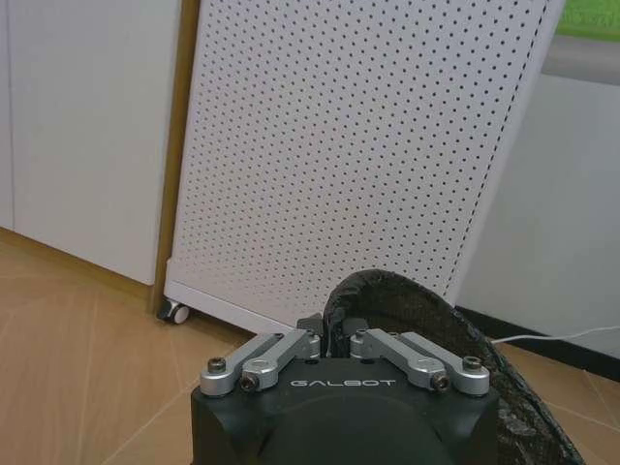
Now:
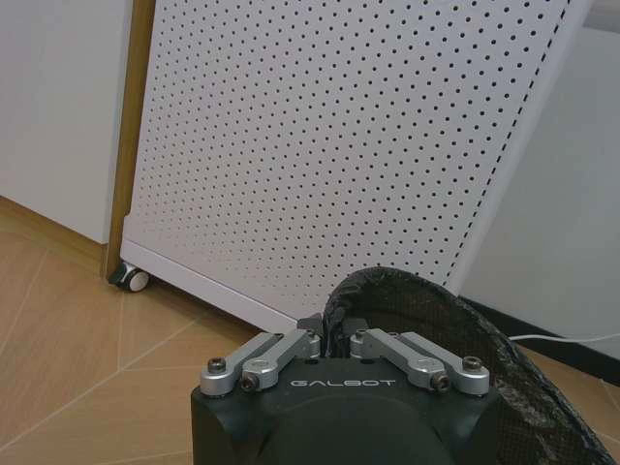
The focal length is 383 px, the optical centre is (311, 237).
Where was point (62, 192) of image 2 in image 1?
[111, 243]
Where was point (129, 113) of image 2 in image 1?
[170, 176]
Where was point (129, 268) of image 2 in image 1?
[173, 304]
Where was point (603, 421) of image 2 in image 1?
[585, 406]
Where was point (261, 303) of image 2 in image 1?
[291, 327]
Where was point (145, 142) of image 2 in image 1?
[185, 199]
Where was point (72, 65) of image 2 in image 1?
[120, 139]
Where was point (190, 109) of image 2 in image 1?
[224, 172]
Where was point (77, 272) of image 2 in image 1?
[126, 311]
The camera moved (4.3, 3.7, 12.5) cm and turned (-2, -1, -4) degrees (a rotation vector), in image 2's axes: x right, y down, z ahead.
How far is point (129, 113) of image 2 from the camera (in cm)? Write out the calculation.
Same point in image 1: (170, 176)
Lens distortion: small
Without the rotation = (170, 176) rotated by (2, 1, 4) degrees = (182, 153)
Disparity in x = 182 - 129 = 53 px
Pixels from centre = 182 - 311 = -129 px
Depth = (focal length * move right - pixels from centre * move ahead) / disparity = (383 * 4.3 - (-129) * 12.5) / 53 = (1646.9 - (-1612.5)) / 53 = 3259.4 / 53 = 61.5 cm
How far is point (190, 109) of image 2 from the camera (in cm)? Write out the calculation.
Same point in image 1: (224, 172)
Lens distortion: small
Without the rotation = (224, 172) rotated by (2, 1, 4) degrees = (236, 153)
Disparity in x = 236 - 190 = 46 px
Pixels from centre = 236 - 311 = -75 px
Depth = (focal length * move right - pixels from centre * move ahead) / disparity = (383 * 4.3 - (-75) * 12.5) / 46 = (1646.9 - (-937.5)) / 46 = 2584.4 / 46 = 56.2 cm
